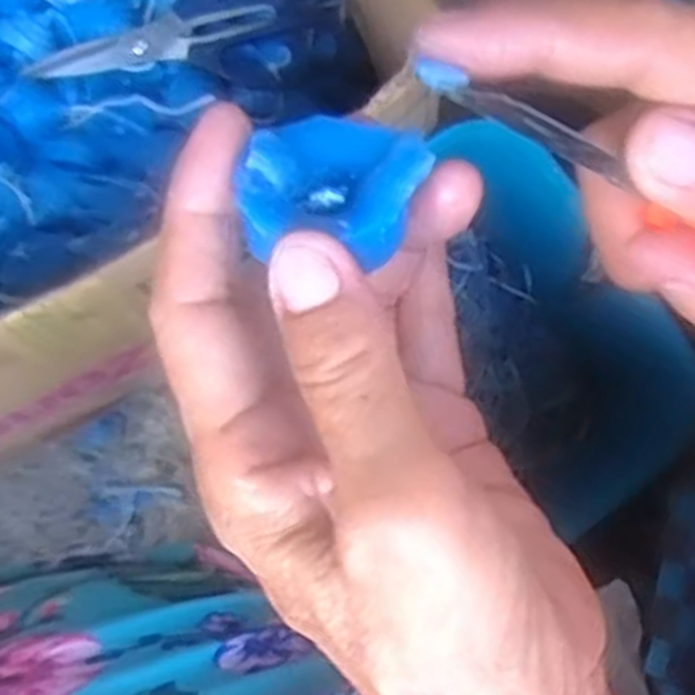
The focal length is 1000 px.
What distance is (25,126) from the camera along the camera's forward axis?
1.794ft

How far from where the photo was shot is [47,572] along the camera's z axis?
33.1 cm

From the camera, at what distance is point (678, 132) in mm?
195

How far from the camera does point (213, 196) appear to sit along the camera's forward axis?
0.21 m

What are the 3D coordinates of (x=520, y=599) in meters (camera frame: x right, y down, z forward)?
(0.032, 0.047, 0.184)

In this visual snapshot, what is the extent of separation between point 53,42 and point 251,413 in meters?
0.43

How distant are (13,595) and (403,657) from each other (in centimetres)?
17.4

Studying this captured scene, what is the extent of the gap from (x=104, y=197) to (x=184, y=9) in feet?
0.37

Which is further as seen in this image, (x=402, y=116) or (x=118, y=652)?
(x=402, y=116)

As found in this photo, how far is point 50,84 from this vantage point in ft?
1.81

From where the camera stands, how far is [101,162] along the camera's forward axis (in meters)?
0.56

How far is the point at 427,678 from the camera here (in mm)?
181

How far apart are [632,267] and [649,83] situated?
5.0 centimetres

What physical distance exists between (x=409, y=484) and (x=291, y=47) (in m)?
0.44

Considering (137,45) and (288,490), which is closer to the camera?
(288,490)

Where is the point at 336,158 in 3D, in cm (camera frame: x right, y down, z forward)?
(-0.2, -4.0, 21.1)

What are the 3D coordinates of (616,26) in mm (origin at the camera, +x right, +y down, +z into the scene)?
(51, -61, 186)

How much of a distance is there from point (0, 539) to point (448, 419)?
50.6cm

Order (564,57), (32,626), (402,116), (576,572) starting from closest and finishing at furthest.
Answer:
(564,57), (576,572), (32,626), (402,116)

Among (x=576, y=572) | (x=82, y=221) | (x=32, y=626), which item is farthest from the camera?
(x=82, y=221)

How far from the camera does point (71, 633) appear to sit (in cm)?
29.7

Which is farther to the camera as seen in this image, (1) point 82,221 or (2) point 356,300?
(1) point 82,221

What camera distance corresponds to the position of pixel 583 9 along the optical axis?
18.6 centimetres
